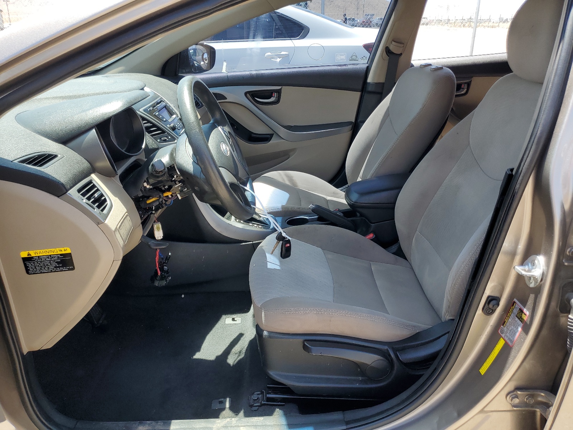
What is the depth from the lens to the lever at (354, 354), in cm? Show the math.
Opposite edges: (305, 341), (387, 375)
Real size across the line of sight ~ 20.3 cm
Size in the image = sqrt((387 - 305)**2 + (375 - 341)**2) = 89 px
Focal length ~ 430 px
Depth = focal length * real size / size in the image = 430 * 20.3 / 89 = 98.1 cm
